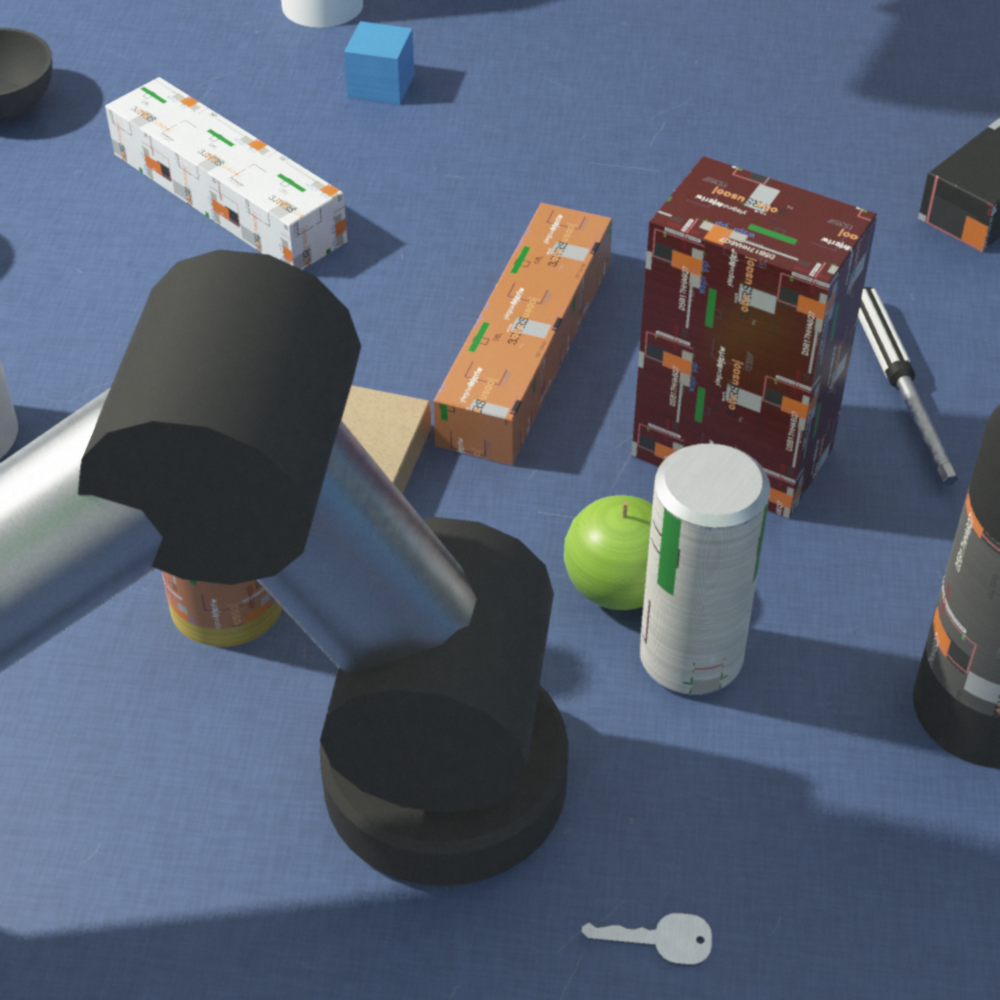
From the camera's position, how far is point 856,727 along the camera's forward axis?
0.906 m

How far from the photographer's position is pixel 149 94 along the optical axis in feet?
3.950

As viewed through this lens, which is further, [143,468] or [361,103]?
[361,103]

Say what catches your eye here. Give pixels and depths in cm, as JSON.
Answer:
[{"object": "box", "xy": [227, 174], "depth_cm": 114.5}, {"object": "can", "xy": [702, 566], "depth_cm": 84.2}]

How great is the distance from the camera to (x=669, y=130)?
1244 millimetres

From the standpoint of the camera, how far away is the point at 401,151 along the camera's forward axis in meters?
1.228

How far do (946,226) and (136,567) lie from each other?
657 millimetres

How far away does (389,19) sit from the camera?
133.8cm

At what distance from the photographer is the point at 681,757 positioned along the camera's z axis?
89.3 cm

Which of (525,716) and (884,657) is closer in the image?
(525,716)

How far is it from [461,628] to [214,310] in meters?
0.176

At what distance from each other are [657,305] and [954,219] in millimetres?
306

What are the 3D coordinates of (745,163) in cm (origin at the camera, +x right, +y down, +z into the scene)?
(16.5, -22.6, 121.9)

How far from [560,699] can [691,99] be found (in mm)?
528

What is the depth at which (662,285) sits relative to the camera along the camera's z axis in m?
0.933

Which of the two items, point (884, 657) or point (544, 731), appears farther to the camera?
point (884, 657)

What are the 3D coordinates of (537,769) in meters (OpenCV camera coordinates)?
(0.017, 0.126, 0.847)

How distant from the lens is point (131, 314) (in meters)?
1.116
